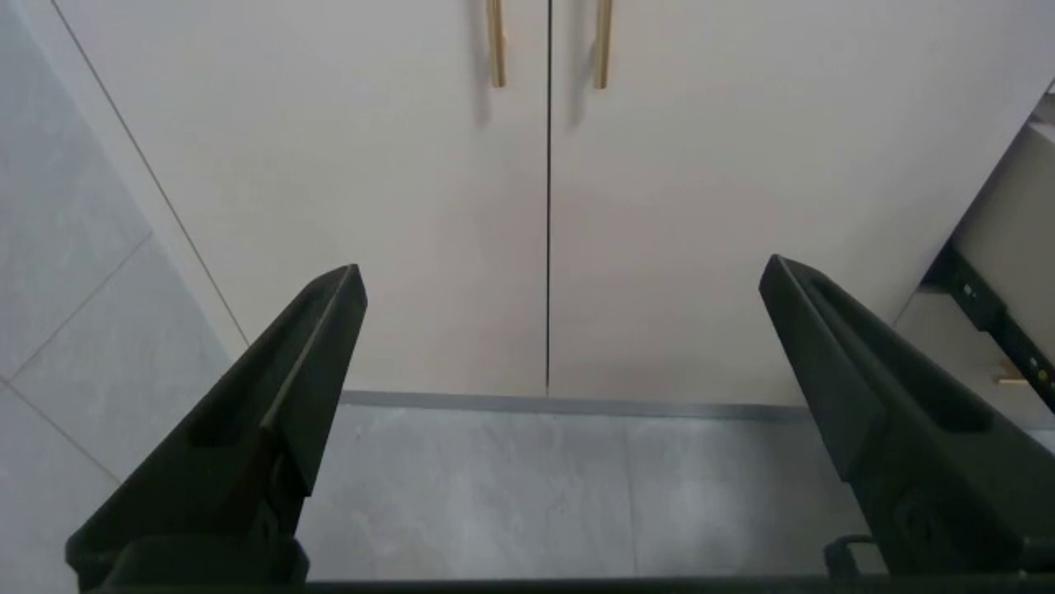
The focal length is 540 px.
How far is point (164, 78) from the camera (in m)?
0.487
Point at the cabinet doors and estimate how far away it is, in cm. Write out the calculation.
Position in the image: (709, 197)
Edge pixels: (553, 202), (970, 202)
Apparent size = 970 − 553 = 417 px
Real size ≈ 41.6 cm
Distance = focal length × real size ÷ apparent size = 540 × 41.6 ÷ 417 = 53.9 cm
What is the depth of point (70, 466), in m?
0.520
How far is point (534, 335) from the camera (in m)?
0.714
